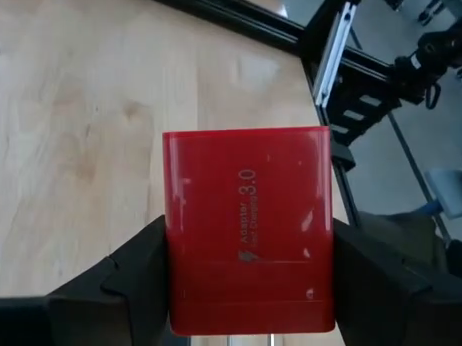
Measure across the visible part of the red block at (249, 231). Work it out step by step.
Actual size ~ 4.4 cm
Edge pixels: (166, 234), (332, 229)
Size in pixels = sqrt((332 - 166)**2 + (234 - 229)**2) = 166 px
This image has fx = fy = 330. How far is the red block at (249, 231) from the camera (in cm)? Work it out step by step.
Depth = focal length * actual size / size in pixels = 330 * 4.4 / 166 = 8.7 cm
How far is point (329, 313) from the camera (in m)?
0.085
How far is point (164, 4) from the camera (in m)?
0.454
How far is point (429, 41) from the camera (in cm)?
54.9
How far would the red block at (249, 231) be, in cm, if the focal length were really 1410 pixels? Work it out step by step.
Depth = focal length * actual size / size in pixels = 1410 * 4.4 / 166 = 37.4 cm
